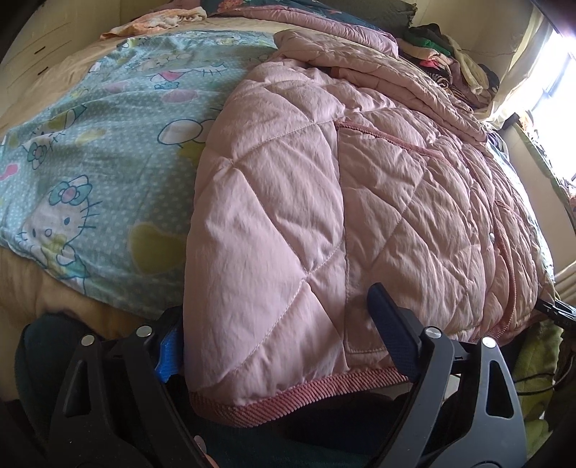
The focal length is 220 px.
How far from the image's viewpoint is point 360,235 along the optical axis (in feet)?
0.389

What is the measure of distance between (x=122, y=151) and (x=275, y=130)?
11.9cm

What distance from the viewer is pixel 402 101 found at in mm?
280

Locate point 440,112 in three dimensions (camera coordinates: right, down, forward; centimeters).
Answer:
(26.3, -20.2, 27.5)

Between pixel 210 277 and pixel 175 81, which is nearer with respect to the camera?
pixel 210 277

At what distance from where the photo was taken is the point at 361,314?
104mm

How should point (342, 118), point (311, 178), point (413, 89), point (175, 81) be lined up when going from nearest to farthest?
1. point (311, 178)
2. point (342, 118)
3. point (175, 81)
4. point (413, 89)

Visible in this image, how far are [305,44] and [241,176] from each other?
0.918 ft

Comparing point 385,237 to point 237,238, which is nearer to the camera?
point 237,238

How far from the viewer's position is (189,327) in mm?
75

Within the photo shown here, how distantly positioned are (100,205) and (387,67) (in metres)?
0.376

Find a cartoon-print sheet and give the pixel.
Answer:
[90, 161]

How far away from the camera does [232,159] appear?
10.9 cm

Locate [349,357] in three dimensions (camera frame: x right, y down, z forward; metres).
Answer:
(0.031, 0.066, 0.097)

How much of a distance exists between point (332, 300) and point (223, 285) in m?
0.052

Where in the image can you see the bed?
(22, 281)

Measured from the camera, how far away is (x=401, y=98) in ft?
0.906

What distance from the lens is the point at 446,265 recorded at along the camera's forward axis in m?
0.120

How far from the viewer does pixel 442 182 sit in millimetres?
150
